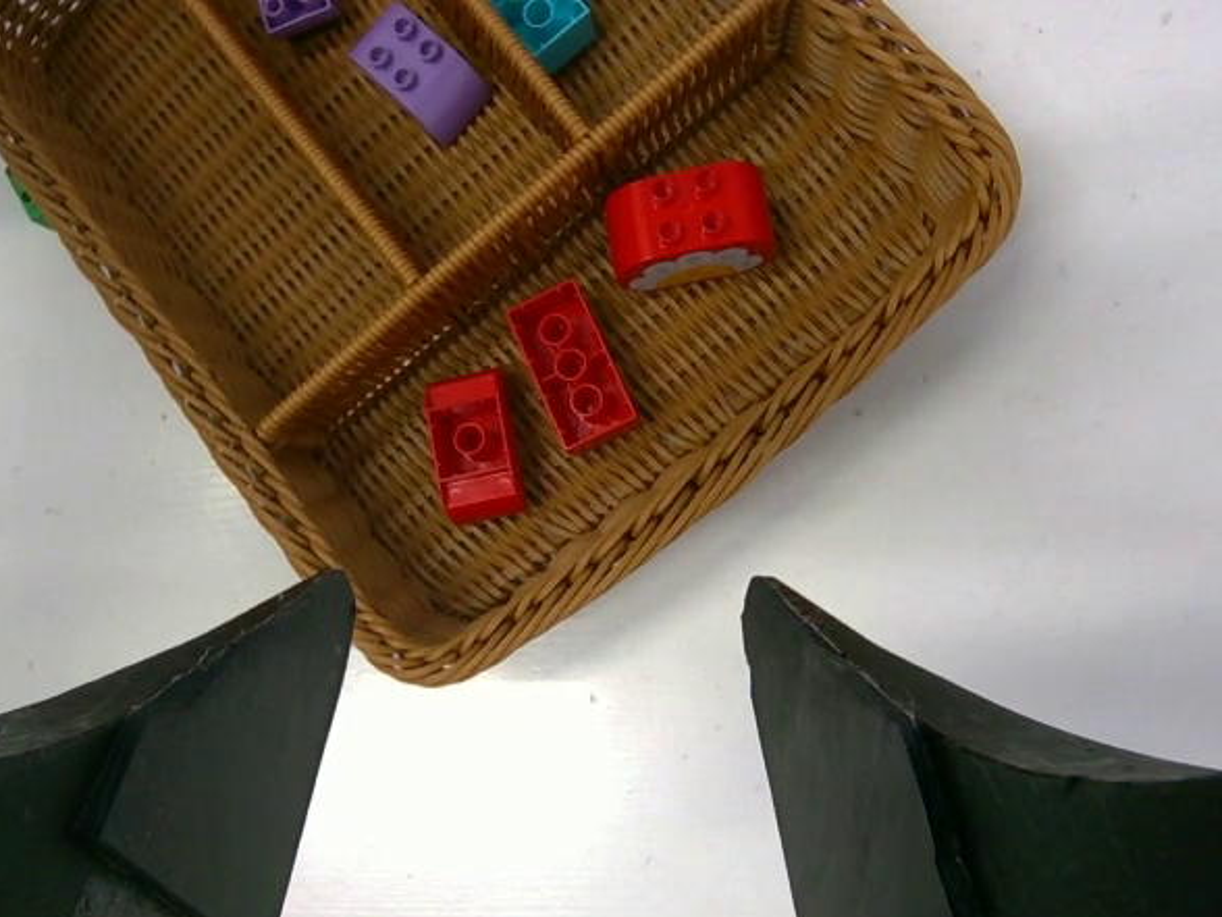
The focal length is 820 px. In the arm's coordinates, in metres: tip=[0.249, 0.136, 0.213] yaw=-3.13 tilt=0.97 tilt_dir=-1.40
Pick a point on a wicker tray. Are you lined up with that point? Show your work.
Wicker tray: pixel (304, 260)
Going straight down, the gripper lands at: (673, 572)
Gap right in the picture ~ -0.165 m
Gap up in the picture ~ 0.140 m
Picture right, in the arm's axes = (cos(yaw), sin(yaw)) = (cos(-3.13), sin(-3.13)) = (-1.000, -0.012)
Picture up, in the arm's axes = (-sin(yaw), cos(yaw)) = (0.012, -1.000)
Move = gap right * picture right + gap up * picture up = -0.165 * (-1.000, -0.012) + 0.140 * (0.012, -1.000) = (0.167, -0.138) m
Goal = tip + move = (0.249, 0.136) + (0.167, -0.138) = (0.416, -0.002) m
Length of the move = sqrt(0.167**2 + (-0.138)**2) = 0.217 m
Lined up (within 0.02 m)? 0.217 >= 0.02, so no
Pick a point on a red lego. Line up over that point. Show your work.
Red lego: pixel (697, 223)
Going straight down, the gripper lands at: (673, 572)
Gap right in the picture ~ 0.015 m
Gap up in the picture ~ 0.129 m
Picture right, in the arm's axes = (cos(yaw), sin(yaw)) = (cos(-3.13), sin(-3.13)) = (-1.000, -0.012)
Picture up, in the arm's axes = (-sin(yaw), cos(yaw)) = (0.012, -1.000)
Move = gap right * picture right + gap up * picture up = 0.015 * (-1.000, -0.012) + 0.129 * (0.012, -1.000) = (-0.013, -0.129) m
Goal = tip + move = (0.249, 0.136) + (-0.013, -0.129) = (0.236, 0.007) m
Length of the move = sqrt((-0.013)**2 + (-0.129)**2) = 0.130 m
Lined up already (within 0.02 m)? 0.130 >= 0.02, so no
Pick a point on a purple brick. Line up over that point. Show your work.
Purple brick: pixel (402, 53)
Going straight down, the gripper lands at: (673, 572)
Gap right in the picture ~ -0.109 m
Gap up in the picture ~ 0.219 m
Picture right, in the arm's axes = (cos(yaw), sin(yaw)) = (cos(-3.13), sin(-3.13)) = (-1.000, -0.012)
Picture up, in the arm's axes = (-sin(yaw), cos(yaw)) = (0.012, -1.000)
Move = gap right * picture right + gap up * picture up = -0.109 * (-1.000, -0.012) + 0.219 * (0.012, -1.000) = (0.112, -0.218) m
Goal = tip + move = (0.249, 0.136) + (0.112, -0.218) = (0.361, -0.082) m
Length of the move = sqrt(0.112**2 + (-0.218)**2) = 0.245 m
Lined up already (within 0.02 m)? 0.245 >= 0.02, so no
